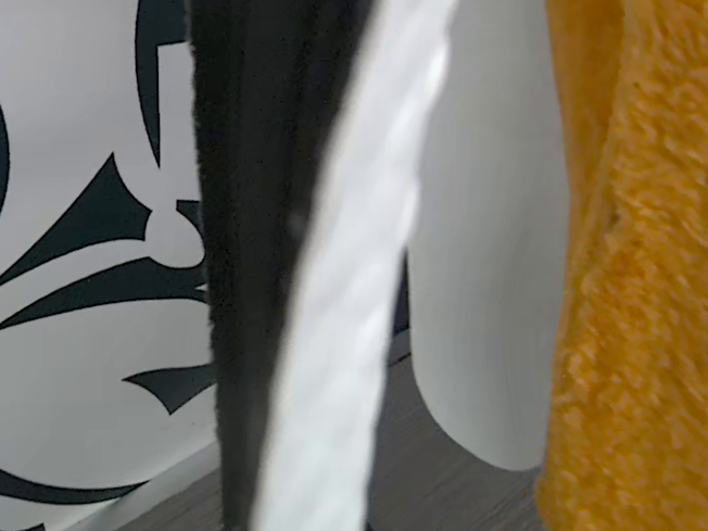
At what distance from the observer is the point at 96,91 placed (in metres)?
0.372

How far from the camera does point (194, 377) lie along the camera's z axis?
54.0cm

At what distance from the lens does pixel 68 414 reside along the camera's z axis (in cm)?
46.9

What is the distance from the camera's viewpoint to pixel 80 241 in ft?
1.361

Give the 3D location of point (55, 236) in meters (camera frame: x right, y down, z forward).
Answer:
(-0.170, -0.016, 0.401)

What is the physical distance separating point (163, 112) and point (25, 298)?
5.03 inches

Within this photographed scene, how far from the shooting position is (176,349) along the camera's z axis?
0.512 m

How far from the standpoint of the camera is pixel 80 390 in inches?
18.41

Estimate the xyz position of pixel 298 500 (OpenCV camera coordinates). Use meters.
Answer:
(-0.005, 0.018, 0.065)

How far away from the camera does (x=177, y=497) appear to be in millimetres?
525

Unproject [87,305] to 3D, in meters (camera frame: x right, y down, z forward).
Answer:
(-0.165, 0.022, 0.440)

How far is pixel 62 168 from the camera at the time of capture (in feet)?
1.254

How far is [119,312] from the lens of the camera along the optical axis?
46.2 centimetres
